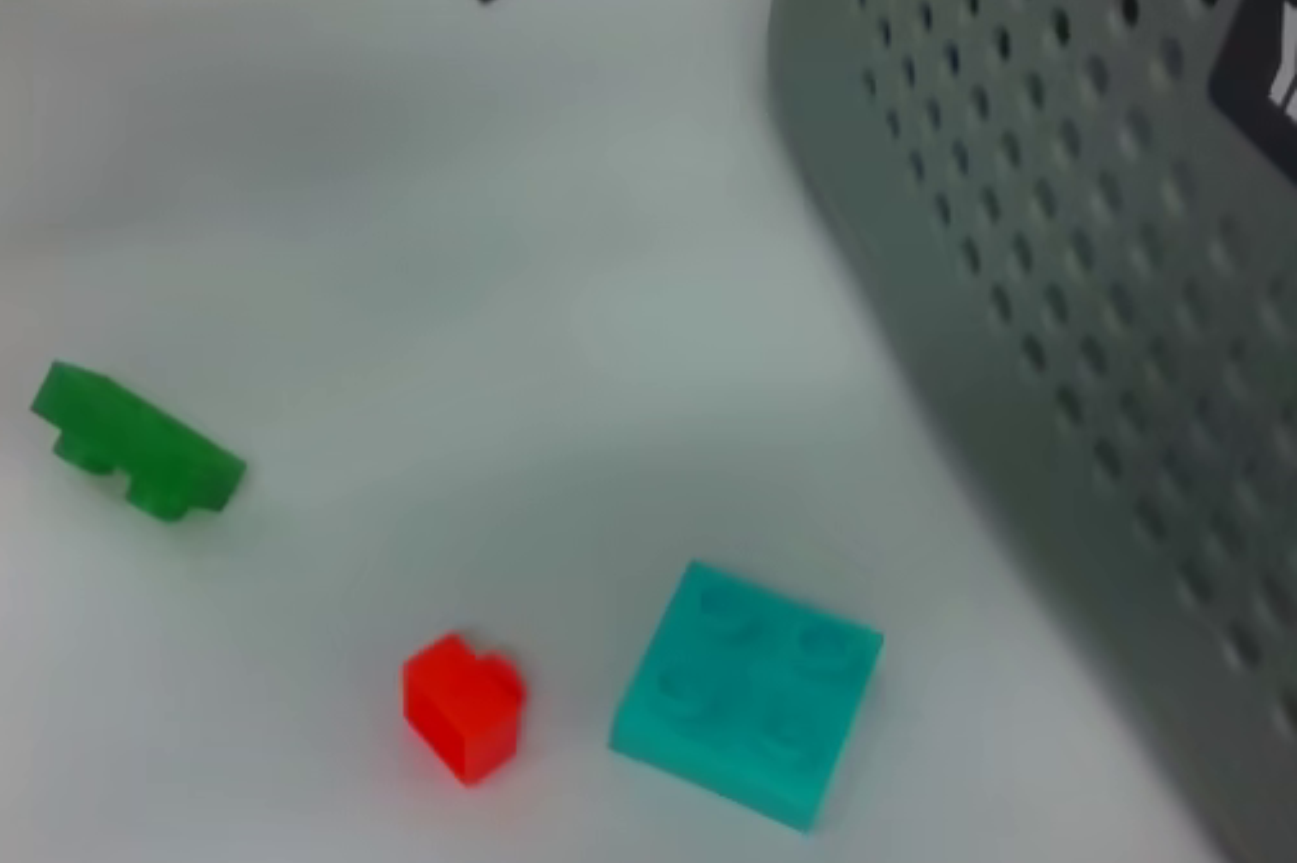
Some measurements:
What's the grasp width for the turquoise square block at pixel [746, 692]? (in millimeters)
roughly 31 millimeters
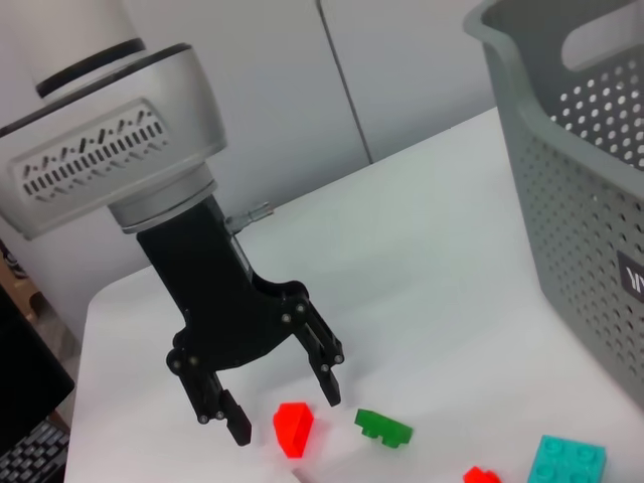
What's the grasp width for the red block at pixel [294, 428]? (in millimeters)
roughly 24 millimeters
